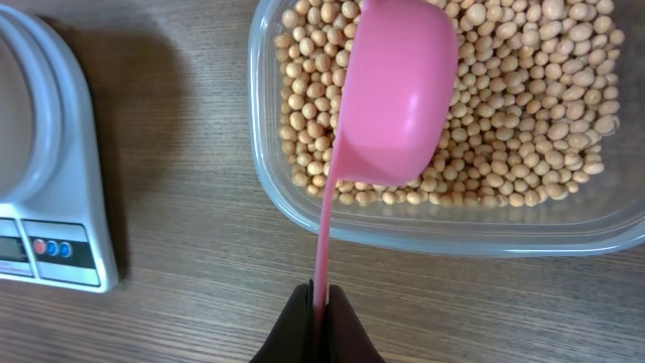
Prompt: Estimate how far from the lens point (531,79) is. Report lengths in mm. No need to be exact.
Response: About 142 mm

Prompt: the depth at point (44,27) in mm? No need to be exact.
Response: About 230 mm

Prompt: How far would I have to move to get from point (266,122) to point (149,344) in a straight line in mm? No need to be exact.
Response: About 243 mm

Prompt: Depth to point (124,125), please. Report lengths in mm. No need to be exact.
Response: About 245 mm

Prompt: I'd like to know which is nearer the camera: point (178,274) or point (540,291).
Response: Point (540,291)

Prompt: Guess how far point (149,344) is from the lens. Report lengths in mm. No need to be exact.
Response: About 272 mm

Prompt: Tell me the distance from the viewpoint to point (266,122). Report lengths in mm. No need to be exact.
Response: About 137 mm

